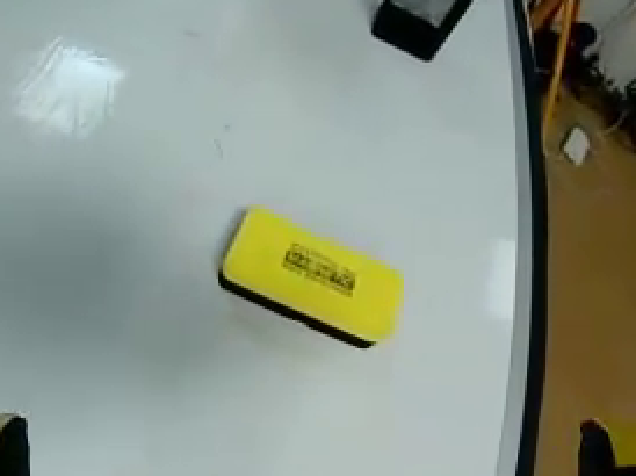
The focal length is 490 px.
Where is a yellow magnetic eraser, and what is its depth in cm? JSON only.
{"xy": [284, 268], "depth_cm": 28.9}
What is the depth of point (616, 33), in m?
2.163
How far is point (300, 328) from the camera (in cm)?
29.7
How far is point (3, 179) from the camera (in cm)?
28.2
